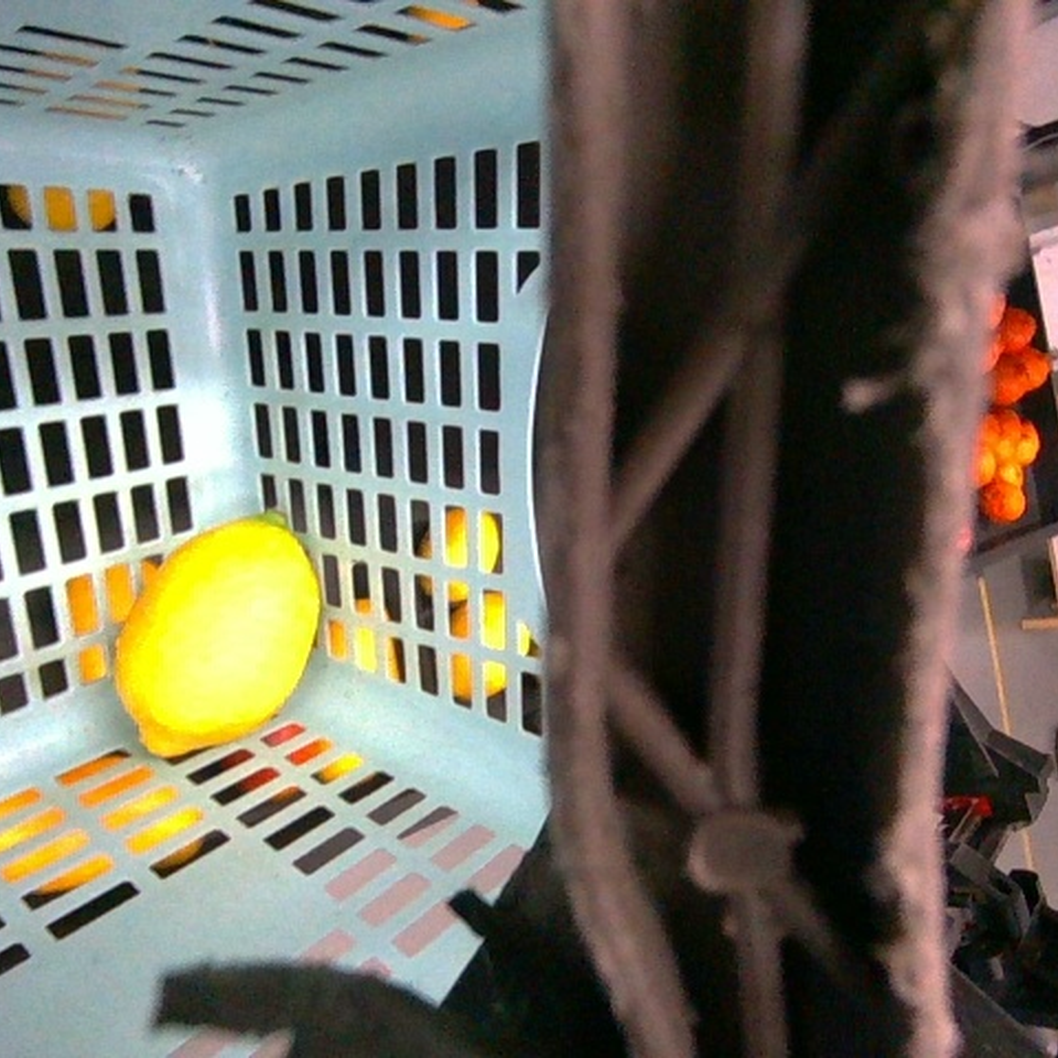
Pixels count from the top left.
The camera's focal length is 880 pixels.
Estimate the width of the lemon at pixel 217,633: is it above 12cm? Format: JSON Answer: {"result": false}
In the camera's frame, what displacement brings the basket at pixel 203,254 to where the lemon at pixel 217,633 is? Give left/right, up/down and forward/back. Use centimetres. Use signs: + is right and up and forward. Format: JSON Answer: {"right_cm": 0.6, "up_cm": -13.8, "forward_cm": -0.2}
